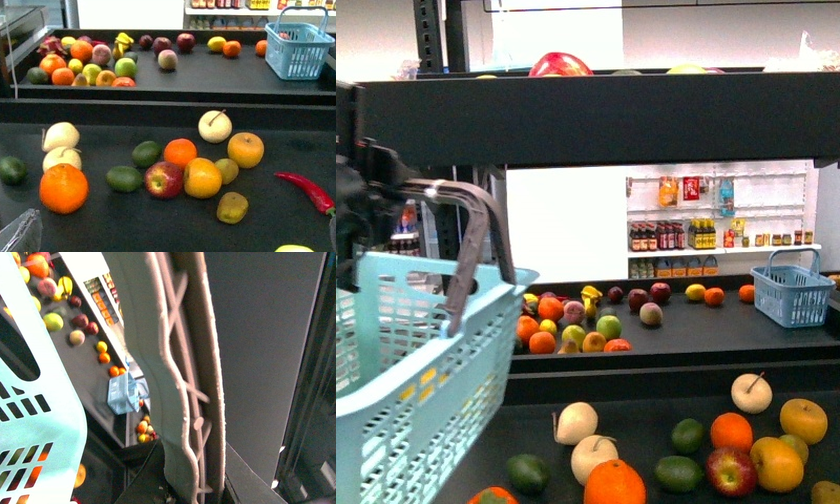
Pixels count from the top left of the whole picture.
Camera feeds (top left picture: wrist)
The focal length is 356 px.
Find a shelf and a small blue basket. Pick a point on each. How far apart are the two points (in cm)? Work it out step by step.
Shelf: pixel (136, 238), depth ≈ 66.4 cm
Small blue basket: pixel (300, 50), depth ≈ 131.3 cm
Difference across the image ≈ 77.9 cm
Depth difference = 131.3 - 66.4 = 64.9 cm
Distance = √(difference across the image² + depth difference²) = √(77.9² + 64.9²) = 101.4 cm
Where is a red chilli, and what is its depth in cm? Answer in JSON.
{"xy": [315, 193], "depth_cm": 74.6}
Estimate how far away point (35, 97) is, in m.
1.122
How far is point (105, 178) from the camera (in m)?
0.816
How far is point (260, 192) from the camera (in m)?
0.779
